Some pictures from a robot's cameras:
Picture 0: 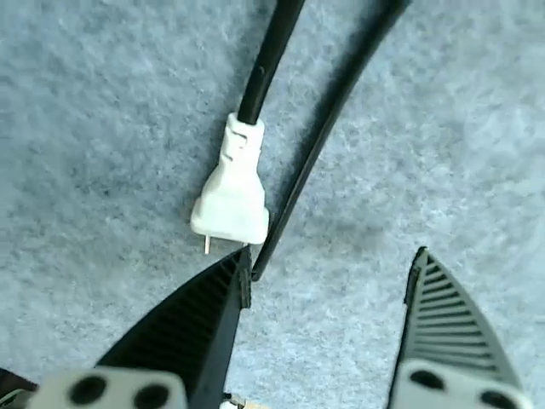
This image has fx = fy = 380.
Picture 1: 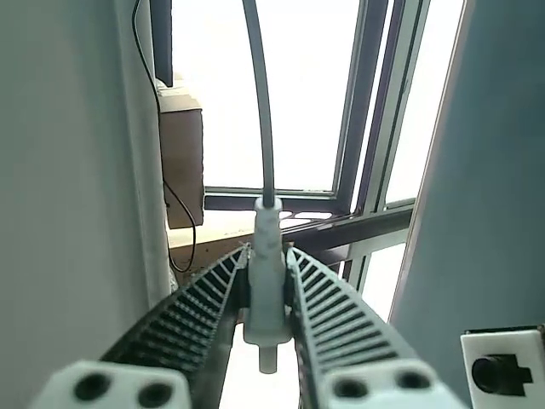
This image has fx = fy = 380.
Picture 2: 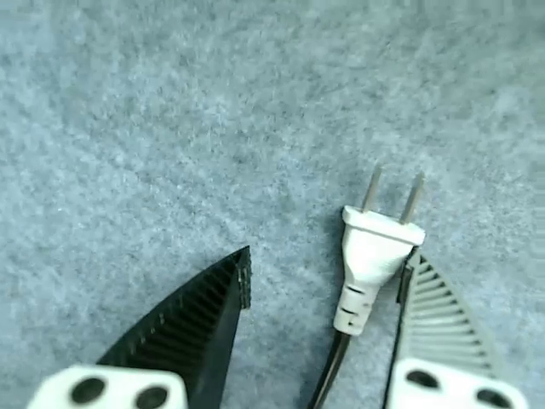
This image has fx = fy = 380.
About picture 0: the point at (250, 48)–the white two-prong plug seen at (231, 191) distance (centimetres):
4.2
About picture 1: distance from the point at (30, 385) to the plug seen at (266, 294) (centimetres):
56.9
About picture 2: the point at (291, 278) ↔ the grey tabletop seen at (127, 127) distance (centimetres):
7.3
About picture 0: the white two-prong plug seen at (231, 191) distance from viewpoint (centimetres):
11.6
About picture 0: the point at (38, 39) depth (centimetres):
9.3
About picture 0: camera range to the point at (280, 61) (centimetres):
9.4
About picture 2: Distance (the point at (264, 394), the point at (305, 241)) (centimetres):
5.5
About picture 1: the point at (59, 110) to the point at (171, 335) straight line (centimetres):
38.6
